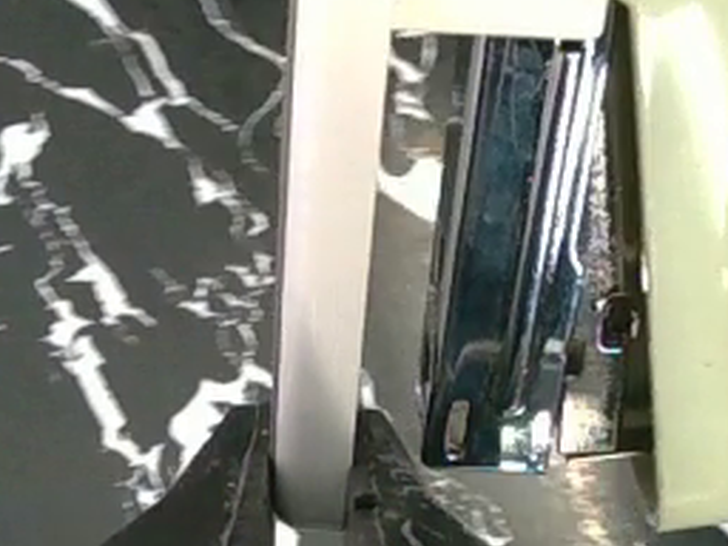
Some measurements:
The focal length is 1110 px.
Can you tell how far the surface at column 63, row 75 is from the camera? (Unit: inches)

10.0

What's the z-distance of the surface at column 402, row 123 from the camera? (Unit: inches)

9.4

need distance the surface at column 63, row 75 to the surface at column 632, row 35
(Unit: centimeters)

18.5

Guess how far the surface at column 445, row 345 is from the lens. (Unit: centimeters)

11.8

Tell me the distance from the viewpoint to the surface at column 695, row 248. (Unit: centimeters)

10.4

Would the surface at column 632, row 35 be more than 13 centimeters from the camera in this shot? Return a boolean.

false

